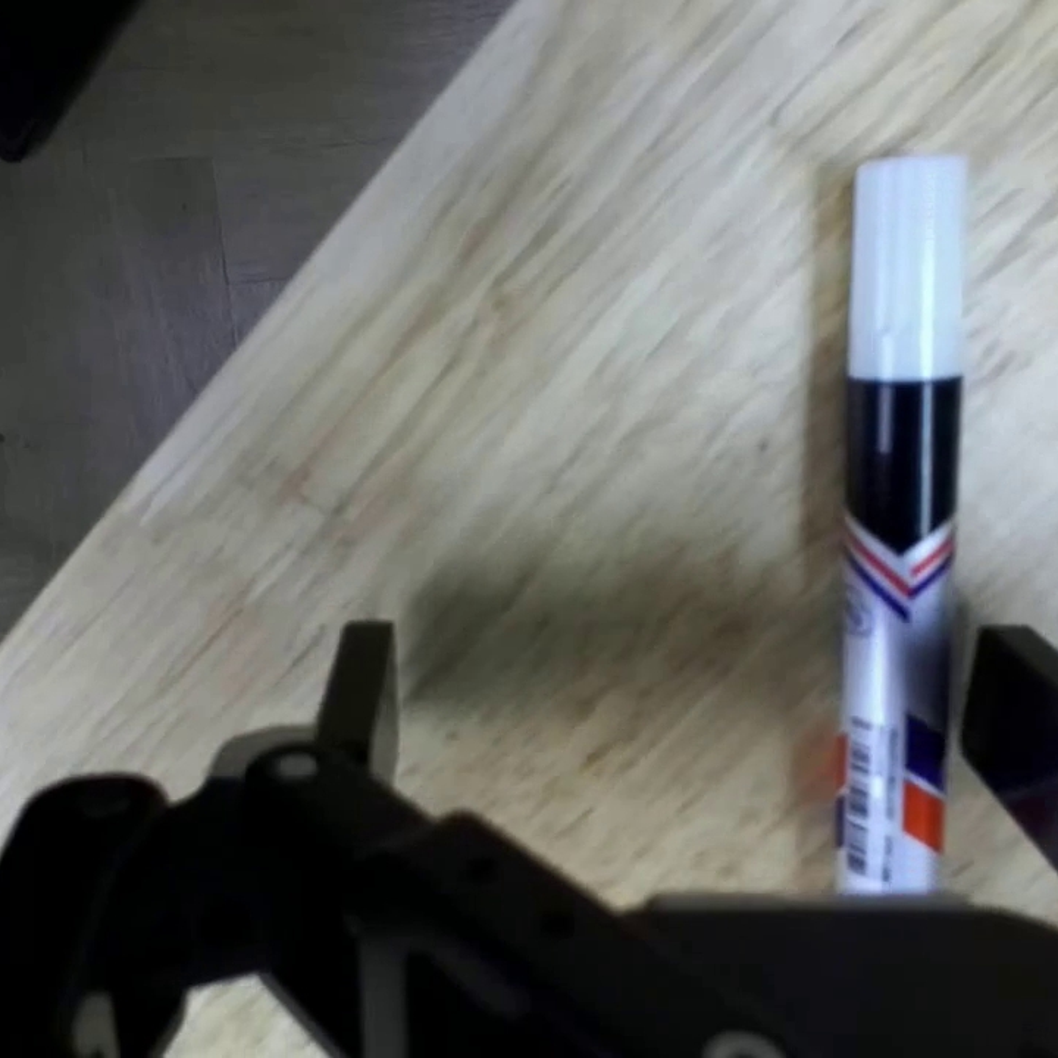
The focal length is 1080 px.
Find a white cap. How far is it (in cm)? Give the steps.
Location: (908, 188)
Opposite edges: (904, 379), (910, 157)
Size in the image = √((910 − 904)² + (379 − 157)²) = 222 px
Physical size ≈ 2.8 cm
Distance from the camera = focal length × physical size / size in the image = 1080 × 2.8 / 222 = 13.6 cm
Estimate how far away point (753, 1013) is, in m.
0.074
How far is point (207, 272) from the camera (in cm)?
82.5
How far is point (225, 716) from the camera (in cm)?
16.9
